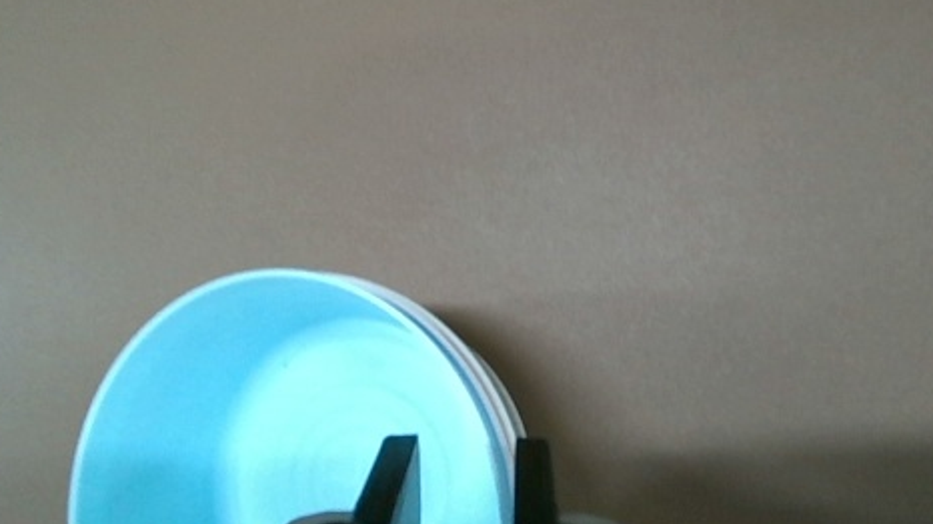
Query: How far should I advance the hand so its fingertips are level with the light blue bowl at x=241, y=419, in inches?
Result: approximately 2.5 inches
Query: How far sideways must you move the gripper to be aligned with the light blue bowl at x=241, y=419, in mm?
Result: 71 millimeters left
